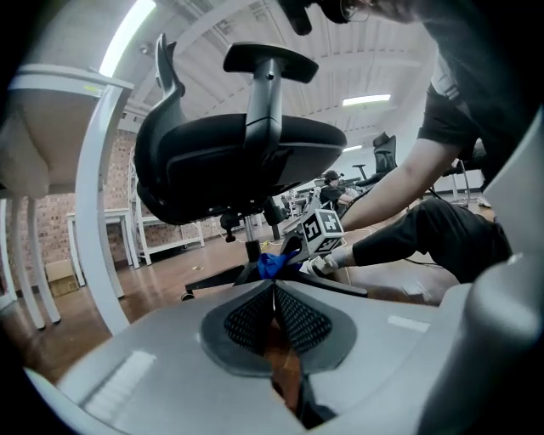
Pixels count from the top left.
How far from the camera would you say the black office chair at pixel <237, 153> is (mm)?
Approximately 207 millimeters.
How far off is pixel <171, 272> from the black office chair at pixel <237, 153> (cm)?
Approximately 123.3 centimeters.
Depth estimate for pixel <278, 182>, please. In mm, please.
Approximately 343 millimeters.
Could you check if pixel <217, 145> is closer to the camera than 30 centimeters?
Yes.
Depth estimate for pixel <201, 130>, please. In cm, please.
Approximately 17.4 centimeters.
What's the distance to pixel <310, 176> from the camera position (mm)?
Approximately 383 millimeters.
